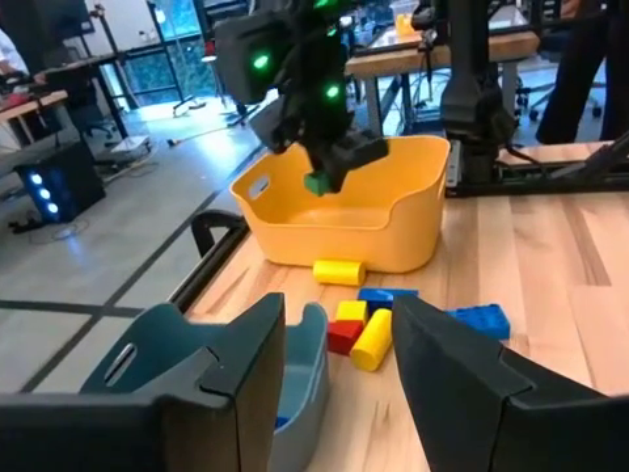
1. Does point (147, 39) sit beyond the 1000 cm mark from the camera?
Nope
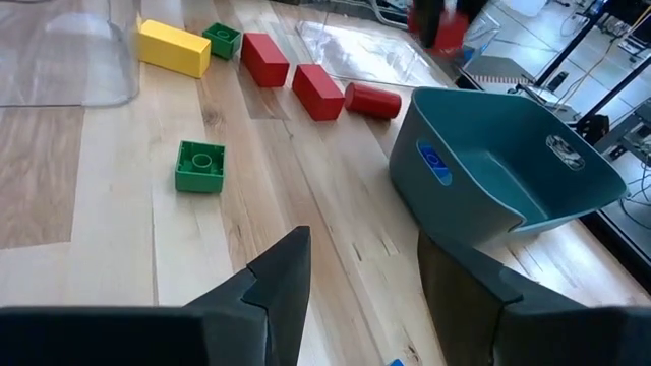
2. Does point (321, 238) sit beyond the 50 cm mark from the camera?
Nope
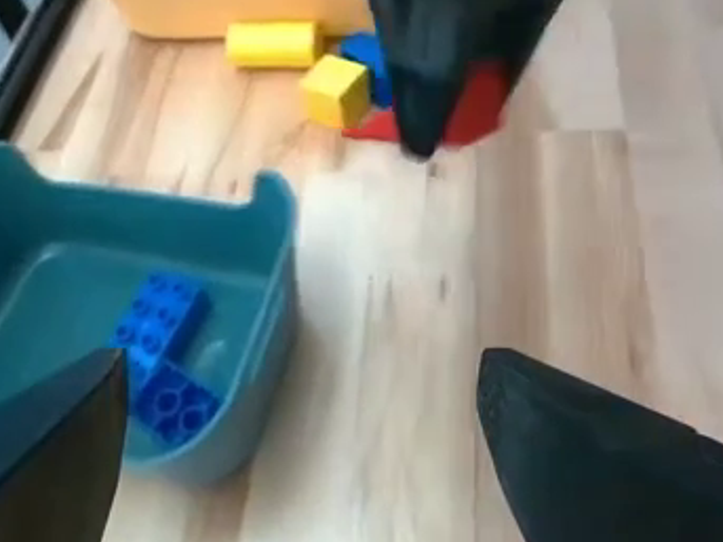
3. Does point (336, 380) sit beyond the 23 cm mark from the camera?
Yep
